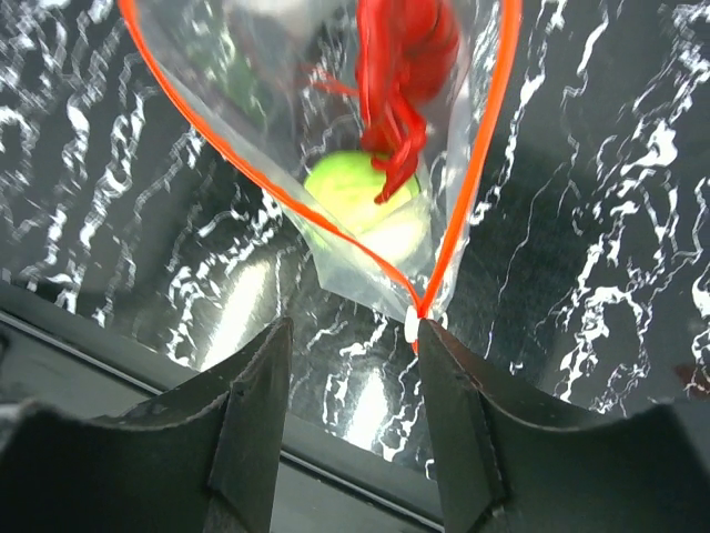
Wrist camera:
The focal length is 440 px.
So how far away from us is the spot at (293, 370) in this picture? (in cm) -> 39.5cm
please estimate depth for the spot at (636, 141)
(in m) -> 0.382m
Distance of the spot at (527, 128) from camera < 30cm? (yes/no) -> no
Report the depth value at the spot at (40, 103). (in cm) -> 43.4cm
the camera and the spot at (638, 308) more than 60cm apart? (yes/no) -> no
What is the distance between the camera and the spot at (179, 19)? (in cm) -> 42.6cm
